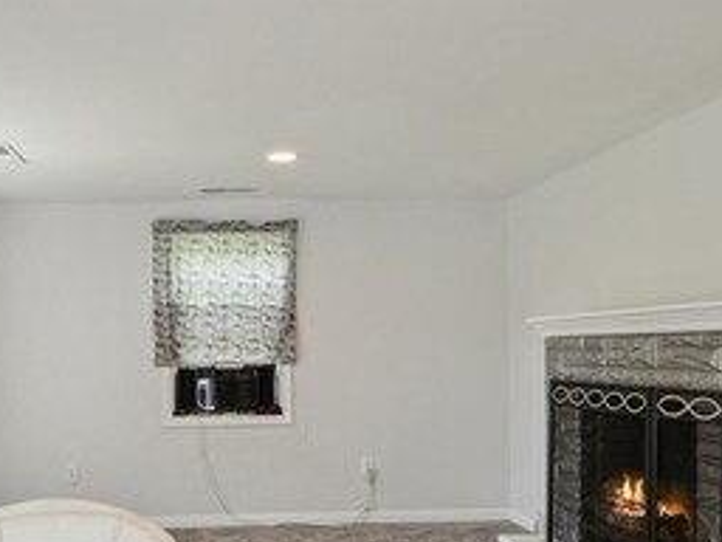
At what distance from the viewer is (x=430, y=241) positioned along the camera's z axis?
5.37 m

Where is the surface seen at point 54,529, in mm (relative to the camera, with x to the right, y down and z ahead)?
(-759, 638, 1605)

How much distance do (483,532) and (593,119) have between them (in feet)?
8.85

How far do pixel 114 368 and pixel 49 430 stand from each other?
634 millimetres

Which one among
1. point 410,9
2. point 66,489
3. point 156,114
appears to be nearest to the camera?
point 410,9

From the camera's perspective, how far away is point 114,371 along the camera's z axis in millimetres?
4784

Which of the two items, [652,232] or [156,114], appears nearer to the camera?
[156,114]

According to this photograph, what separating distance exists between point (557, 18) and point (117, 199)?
320cm

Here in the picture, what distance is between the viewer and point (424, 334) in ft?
17.4

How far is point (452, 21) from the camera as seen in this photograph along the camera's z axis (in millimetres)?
2502

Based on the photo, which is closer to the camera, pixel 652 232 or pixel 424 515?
pixel 652 232

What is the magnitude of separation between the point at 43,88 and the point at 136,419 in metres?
2.71

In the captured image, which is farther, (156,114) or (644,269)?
(644,269)

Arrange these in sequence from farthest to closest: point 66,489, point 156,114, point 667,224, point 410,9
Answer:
point 66,489
point 667,224
point 156,114
point 410,9

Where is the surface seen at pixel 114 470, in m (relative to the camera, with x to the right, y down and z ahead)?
(-1.76, 1.41, 4.71)

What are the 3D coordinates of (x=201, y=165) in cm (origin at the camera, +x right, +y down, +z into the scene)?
(-94, -58, 404)

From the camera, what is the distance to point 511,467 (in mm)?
5264

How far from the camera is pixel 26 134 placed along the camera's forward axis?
326cm

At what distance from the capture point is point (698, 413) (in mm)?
3065

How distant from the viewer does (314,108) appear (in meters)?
3.24

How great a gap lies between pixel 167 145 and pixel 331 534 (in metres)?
2.73

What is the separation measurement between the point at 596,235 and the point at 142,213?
2887 millimetres

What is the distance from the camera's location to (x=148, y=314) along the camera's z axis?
4.88m
